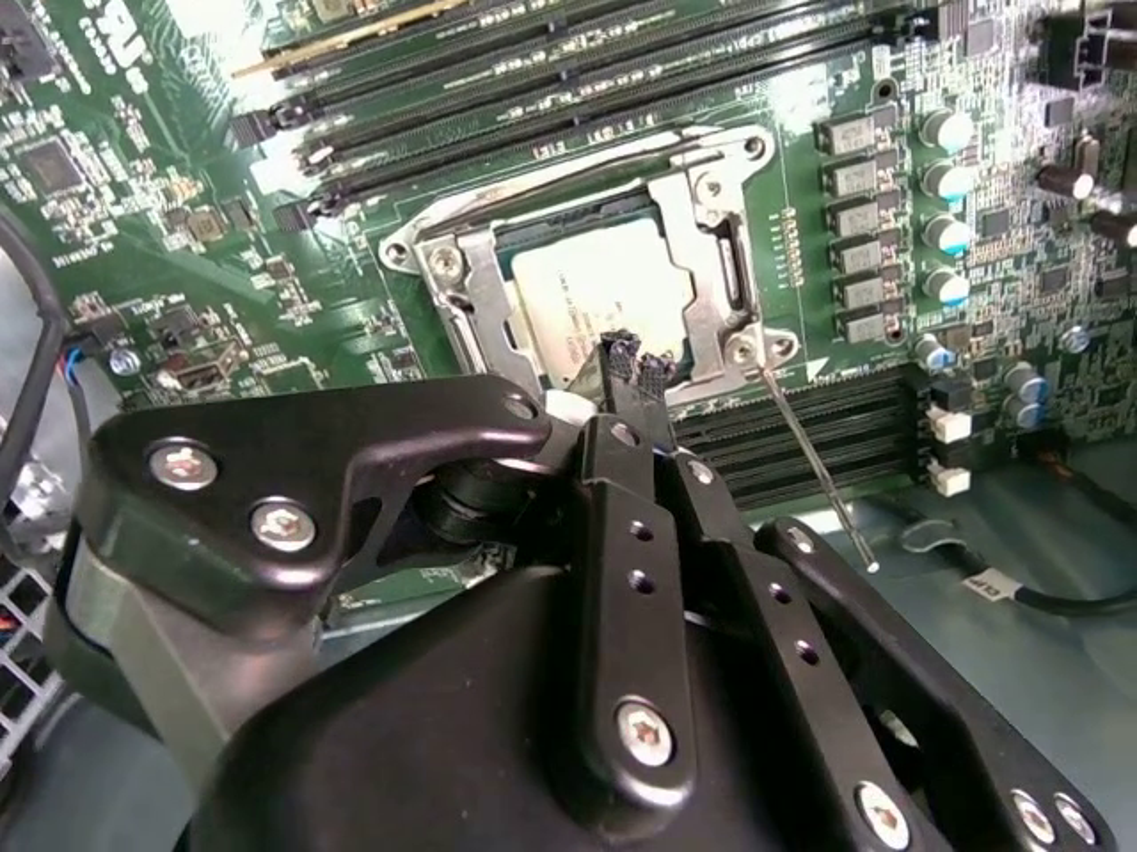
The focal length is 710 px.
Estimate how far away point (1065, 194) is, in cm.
17.0
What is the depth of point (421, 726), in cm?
6.2
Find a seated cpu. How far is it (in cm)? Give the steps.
Location: (569, 302)
Endpoints: (527, 320), (689, 280)
Size in pixels = √((689 - 527)² + (320 - 280)²) = 167 px
True size ≈ 4.4 cm
Depth = focal length × true size / size in pixels = 710 × 4.4 / 167 = 18.7 cm
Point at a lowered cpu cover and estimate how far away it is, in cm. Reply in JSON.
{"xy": [720, 267], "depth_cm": 18.2}
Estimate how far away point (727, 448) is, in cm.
21.6
